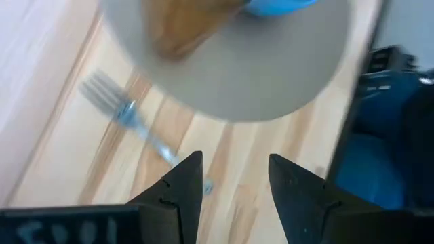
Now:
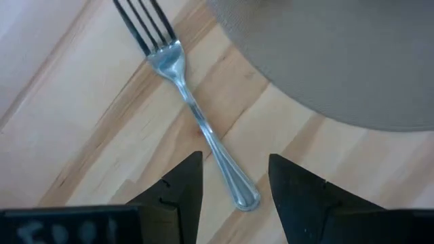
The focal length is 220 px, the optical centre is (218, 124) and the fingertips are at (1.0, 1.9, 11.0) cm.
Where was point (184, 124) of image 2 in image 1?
[148, 154]
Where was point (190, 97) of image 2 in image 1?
[149, 134]
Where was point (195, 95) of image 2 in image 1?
[152, 131]
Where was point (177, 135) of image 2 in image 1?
[146, 163]
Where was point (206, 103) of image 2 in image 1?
[160, 134]
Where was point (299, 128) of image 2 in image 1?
[218, 139]
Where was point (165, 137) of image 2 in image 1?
[138, 168]
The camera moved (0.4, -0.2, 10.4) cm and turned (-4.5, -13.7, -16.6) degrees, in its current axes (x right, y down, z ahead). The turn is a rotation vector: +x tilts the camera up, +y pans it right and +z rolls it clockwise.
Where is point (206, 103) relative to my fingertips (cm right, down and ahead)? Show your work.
Same point in image 1: (160, 134)
Lens distortion: small
Without the rotation = (160, 134) rotated by (4.5, 13.7, 16.6) degrees = (215, 108)
Disparity in x = 215 - 206 = 9 px, too small to triangulate
Depth ~ 17.6 cm
Right of the camera = (x - centre x) * depth / focal length = (206 - 218) * 17.6 / 220 = -1.0 cm
Down from the camera = (y - centre y) * depth / focal length = (103 - 124) * 17.6 / 220 = -1.7 cm
Offset = (right, down, depth) - fingertips = (-1.0, -1.7, 17.6) - (1.0, 1.9, 11.0) = (-2.0, -3.6, 6.6) cm
If I closed now, would that point be between the fingertips? no
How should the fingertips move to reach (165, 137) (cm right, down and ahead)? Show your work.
Same point in image 1: (138, 168)
Lens distortion: small
Without the rotation = (138, 168) rotated by (4.5, 13.7, 16.6) degrees = (188, 133)
Disparity in x = 188 - 165 = 23 px
Pixels from centre = 188 - 218 = -30 px
Depth = (focal length * move right - pixels from centre * move ahead) / disparity = (220 * 0.4 - (-30) * 10.4) / 23 = (88 - (-312)) / 23 = 400 / 23 = 17.4 cm
Right of the camera = (x - centre x) * depth / focal length = (165 - 218) * 17.4 / 220 = -4.2 cm
Down from the camera = (y - centre y) * depth / focal length = (137 - 124) * 17.4 / 220 = 1.0 cm
Offset = (right, down, depth) - fingertips = (-4.2, 1.0, 17.4) - (1.0, 1.9, 11.0) = (-5.2, -0.9, 6.4) cm
If I closed now, would that point be between the fingertips? no
